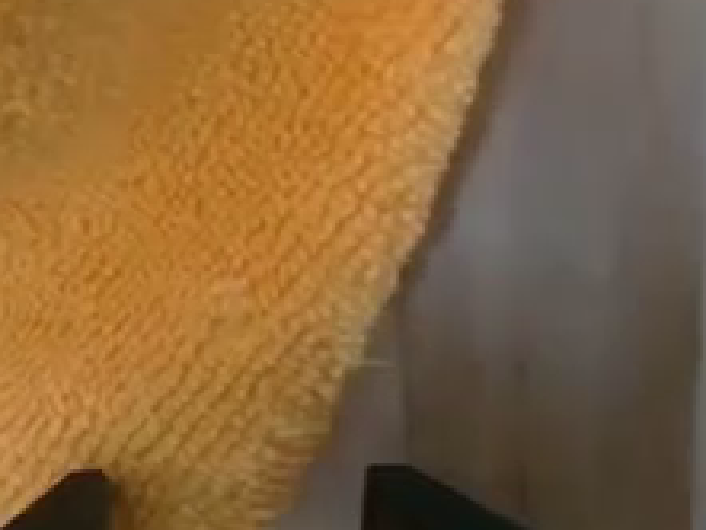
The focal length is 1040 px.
What is the direct line distance between the spot at pixel (698, 23) and the spot at pixel (305, 126) (centimetres)? A rough figure will do. Format: JSON
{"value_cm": 3}

Quick check: how far is the spot at pixel (563, 199) from the spot at pixel (228, 65) (centimetres)? A rough figure will do. Format: JSON
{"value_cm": 3}

I need the actual distance from the spot at pixel (129, 43) to the spot at pixel (247, 362), not the on-screen one. (Unit: centimetres) A rough figure will do. Format: JSON
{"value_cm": 3}

Along the viewing direction, how far away is the spot at pixel (698, 23) (centimetres)? A rough figure will do. Format: JSON
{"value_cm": 9}

From the camera, how far is the spot at pixel (27, 394) (centimetres)? A rough figure will do. Format: JSON
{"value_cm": 10}

The spot at pixel (228, 65) — depth (centimetres)? A rough figure will do. Format: JSON
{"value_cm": 9}

